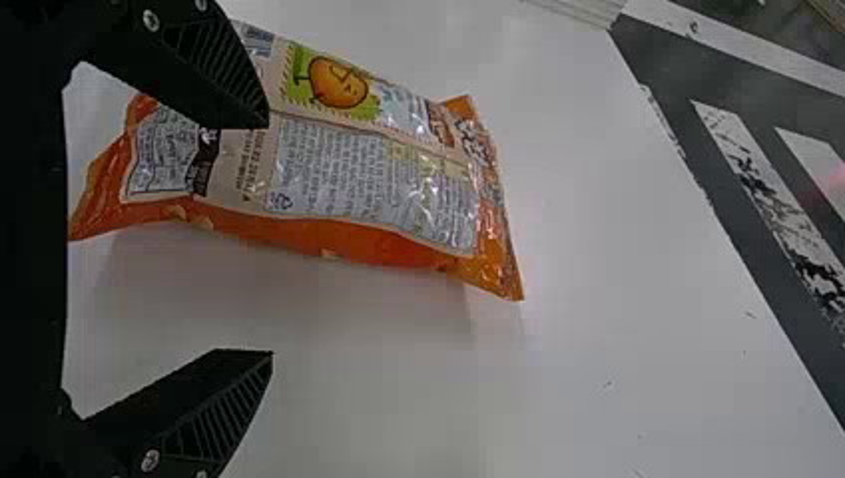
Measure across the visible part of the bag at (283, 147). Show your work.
Real size ≈ 20.1 cm
Edge pixels: (124, 125), (497, 177)
Size in pixels = √((497 - 124)² + (177 - 125)²) = 377 px
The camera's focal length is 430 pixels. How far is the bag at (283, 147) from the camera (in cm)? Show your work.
Distance from the camera = focal length × real size / size in pixels = 430 × 20.1 / 377 = 22.9 cm
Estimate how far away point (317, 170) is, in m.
0.209
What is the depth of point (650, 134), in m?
0.486
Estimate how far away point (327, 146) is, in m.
0.217
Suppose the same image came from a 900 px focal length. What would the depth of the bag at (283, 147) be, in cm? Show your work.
Distance from the camera = focal length × real size / size in pixels = 900 × 20.1 / 377 = 48.0 cm
